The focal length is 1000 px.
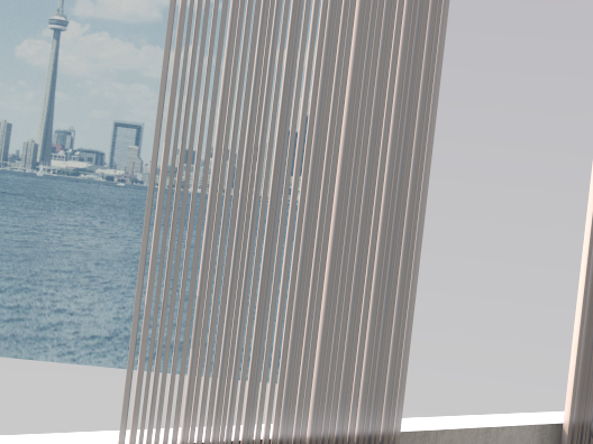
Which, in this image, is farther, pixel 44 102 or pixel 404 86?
pixel 44 102

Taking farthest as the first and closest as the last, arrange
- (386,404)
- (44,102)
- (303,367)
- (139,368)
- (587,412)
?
(44,102) > (587,412) > (386,404) > (303,367) > (139,368)

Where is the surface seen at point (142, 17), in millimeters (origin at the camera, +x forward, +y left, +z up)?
(32217, 5025, 6668)

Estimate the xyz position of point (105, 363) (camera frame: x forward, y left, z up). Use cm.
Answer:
(3240, 621, -460)

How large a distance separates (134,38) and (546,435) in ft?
97.0

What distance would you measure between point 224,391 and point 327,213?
0.67 metres

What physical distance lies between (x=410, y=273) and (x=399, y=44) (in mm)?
803

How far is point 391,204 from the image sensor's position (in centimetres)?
346

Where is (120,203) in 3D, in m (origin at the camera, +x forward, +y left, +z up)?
(32.31, 5.71, 0.61)

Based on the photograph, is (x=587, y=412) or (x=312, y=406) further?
(x=587, y=412)

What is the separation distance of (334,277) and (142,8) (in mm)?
30174

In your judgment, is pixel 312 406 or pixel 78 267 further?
pixel 78 267

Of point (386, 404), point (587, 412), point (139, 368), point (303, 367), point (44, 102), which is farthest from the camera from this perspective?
point (44, 102)

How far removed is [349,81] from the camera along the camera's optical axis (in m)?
3.35

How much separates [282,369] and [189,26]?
1.14 m

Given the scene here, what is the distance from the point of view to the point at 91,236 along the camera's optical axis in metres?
32.3

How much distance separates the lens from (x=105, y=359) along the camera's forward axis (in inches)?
1276

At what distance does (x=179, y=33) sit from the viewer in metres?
2.92

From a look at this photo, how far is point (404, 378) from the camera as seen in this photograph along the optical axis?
11.7ft

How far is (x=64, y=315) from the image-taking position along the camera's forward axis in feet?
106

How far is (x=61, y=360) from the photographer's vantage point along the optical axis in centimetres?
3229

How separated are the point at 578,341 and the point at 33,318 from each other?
29780mm

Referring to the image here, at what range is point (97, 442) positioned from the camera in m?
3.03
